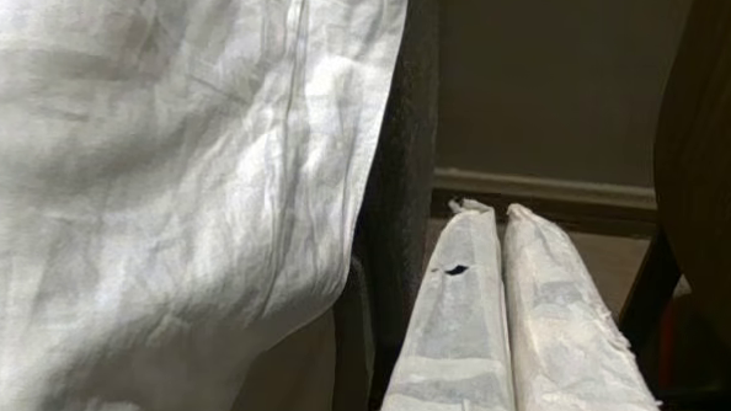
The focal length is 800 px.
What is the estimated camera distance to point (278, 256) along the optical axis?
25.3cm

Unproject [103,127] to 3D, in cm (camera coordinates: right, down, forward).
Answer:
(-6.6, -1.9, 21.2)

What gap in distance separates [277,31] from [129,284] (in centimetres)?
11.3

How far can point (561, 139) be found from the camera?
837 mm

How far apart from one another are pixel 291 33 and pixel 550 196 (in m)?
0.619

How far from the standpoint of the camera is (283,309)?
0.260 m

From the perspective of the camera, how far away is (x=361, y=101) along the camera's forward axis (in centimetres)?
29.7

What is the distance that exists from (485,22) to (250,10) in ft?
1.632

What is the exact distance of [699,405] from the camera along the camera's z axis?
2.418ft

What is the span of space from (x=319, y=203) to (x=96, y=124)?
90 millimetres

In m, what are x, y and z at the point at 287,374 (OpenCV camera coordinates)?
(-0.037, 0.082, 0.387)

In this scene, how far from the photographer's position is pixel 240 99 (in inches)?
10.33

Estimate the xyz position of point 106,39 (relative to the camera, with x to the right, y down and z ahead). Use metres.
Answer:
(-0.066, -0.042, 0.216)

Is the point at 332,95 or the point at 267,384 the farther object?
the point at 267,384

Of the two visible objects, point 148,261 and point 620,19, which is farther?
point 620,19

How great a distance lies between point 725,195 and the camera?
0.335 m

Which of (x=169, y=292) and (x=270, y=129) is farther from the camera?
(x=270, y=129)

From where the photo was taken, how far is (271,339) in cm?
26.8

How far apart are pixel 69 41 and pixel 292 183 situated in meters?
0.086

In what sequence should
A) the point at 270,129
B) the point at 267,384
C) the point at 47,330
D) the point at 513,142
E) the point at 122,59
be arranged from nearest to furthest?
the point at 47,330
the point at 122,59
the point at 270,129
the point at 267,384
the point at 513,142

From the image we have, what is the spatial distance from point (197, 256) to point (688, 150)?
9.68 inches

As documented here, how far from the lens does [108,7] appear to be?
217mm

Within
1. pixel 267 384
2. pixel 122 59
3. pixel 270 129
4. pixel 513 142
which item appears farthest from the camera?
pixel 513 142
